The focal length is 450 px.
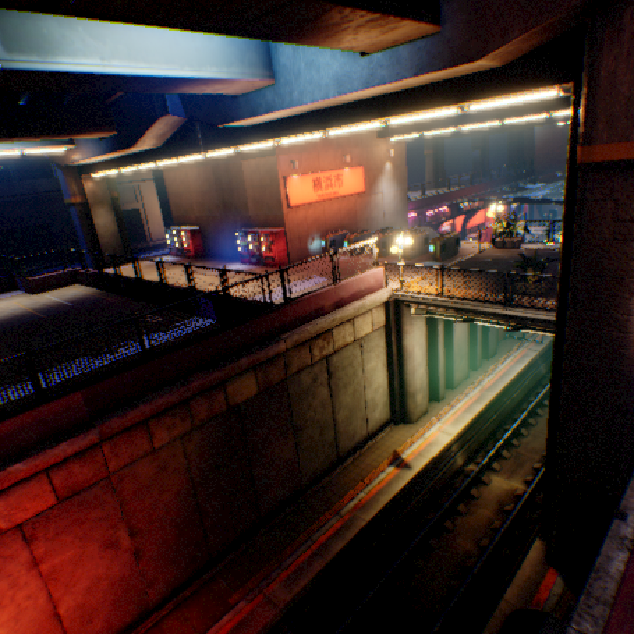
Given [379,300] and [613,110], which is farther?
[379,300]

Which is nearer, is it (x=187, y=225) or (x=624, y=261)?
(x=624, y=261)

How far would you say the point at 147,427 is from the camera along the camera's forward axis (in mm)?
11458

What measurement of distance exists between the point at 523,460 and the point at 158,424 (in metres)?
15.1

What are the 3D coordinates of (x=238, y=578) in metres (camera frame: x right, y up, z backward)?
(-2.36, -7.93, -13.31)

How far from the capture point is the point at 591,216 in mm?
9483

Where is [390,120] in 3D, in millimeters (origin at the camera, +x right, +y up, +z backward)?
(2177, 5795, -13319)

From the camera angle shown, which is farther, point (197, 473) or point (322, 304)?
point (322, 304)

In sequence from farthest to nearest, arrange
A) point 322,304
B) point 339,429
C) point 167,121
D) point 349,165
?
point 349,165 > point 167,121 > point 339,429 > point 322,304

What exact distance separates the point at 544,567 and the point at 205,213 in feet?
85.5

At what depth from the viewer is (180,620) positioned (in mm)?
12256

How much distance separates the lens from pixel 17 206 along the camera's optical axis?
3657 cm

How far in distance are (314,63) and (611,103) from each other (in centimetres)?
731

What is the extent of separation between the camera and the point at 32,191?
121 ft

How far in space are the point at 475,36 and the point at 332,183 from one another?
17.6 meters

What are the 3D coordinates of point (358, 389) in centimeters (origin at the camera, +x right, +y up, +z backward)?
(169, -296, -1807)

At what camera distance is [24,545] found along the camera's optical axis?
32.0 feet

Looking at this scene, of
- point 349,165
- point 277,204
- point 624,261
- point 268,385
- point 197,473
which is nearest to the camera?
point 624,261

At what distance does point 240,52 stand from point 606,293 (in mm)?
11154

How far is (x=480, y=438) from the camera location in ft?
66.7

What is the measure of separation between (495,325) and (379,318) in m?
4.52

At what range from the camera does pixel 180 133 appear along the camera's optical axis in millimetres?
20034

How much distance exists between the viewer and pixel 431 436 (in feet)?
62.4
